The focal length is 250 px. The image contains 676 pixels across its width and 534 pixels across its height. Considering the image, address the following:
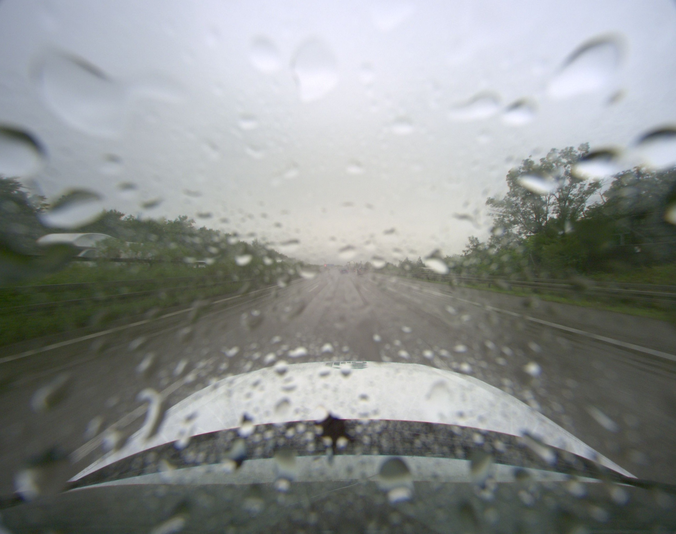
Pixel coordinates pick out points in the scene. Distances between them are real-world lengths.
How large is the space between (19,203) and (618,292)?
133 feet

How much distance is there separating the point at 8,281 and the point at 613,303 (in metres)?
17.8

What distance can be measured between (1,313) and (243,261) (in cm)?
1388

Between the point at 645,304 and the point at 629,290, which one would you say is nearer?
the point at 645,304

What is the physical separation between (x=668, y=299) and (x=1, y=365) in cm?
1552

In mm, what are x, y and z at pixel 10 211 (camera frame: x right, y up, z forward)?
(-27455, 4404, 20889)

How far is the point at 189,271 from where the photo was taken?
14.1 meters

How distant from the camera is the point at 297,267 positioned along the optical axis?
1628 inches

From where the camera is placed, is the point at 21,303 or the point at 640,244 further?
the point at 640,244

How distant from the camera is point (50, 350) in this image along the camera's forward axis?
5173mm

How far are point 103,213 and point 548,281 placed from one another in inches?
1702

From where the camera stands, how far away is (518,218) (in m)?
35.8

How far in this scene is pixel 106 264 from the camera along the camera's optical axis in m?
9.67

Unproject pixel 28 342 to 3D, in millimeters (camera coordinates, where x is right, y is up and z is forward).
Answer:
(-6687, -1615, 5385)

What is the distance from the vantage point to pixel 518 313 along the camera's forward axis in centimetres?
801

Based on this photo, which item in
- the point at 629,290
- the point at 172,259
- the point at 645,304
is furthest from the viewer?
the point at 172,259

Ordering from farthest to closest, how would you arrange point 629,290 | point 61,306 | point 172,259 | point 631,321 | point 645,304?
1. point 172,259
2. point 629,290
3. point 645,304
4. point 631,321
5. point 61,306

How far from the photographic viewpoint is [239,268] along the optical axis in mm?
18272

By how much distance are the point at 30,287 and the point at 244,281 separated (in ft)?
36.6

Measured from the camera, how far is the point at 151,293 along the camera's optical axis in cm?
928

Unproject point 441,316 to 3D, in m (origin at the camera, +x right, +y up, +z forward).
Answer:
(3.03, -1.55, 7.74)

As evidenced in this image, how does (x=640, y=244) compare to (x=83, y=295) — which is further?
(x=640, y=244)

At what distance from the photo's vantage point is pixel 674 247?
954 centimetres
